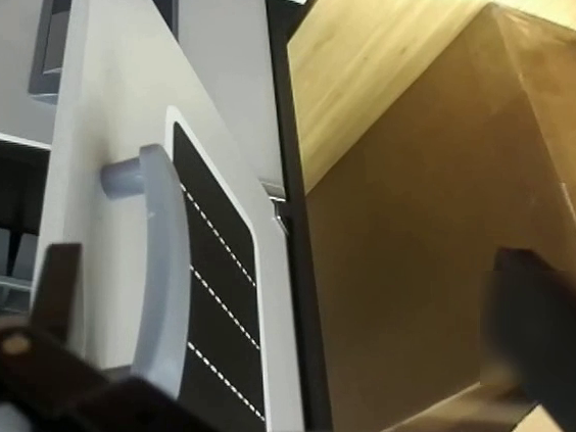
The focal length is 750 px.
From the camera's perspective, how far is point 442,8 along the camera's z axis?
0.728 m

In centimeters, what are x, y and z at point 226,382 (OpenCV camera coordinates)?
(-2.7, 7.2, 32.9)

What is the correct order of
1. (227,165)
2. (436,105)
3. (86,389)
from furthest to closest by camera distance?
(436,105), (227,165), (86,389)

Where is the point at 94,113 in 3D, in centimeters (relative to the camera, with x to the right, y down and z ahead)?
(-7.1, -3.7, 26.6)

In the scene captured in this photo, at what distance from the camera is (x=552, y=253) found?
59.1 cm

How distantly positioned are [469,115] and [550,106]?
7.5 cm

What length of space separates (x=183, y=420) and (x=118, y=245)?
175 millimetres

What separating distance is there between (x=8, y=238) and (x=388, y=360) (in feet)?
1.259

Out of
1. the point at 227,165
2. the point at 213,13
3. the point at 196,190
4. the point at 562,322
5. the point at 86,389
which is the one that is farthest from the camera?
the point at 213,13

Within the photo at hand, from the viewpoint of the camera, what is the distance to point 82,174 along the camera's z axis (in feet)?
0.805

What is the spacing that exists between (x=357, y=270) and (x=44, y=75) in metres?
0.435

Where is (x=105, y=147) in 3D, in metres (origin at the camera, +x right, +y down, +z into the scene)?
(-0.067, -0.025, 0.269)

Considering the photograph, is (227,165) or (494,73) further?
(494,73)

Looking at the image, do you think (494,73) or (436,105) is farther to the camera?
(436,105)

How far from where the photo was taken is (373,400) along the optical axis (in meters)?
0.743

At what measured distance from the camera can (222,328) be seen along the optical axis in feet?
1.117

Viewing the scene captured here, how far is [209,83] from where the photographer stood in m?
0.574

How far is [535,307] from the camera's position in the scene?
154 mm

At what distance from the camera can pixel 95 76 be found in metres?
0.274

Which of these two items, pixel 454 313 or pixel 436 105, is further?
pixel 436 105

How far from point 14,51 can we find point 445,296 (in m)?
0.416

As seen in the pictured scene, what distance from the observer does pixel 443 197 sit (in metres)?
0.720

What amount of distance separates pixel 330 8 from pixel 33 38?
30.7 centimetres
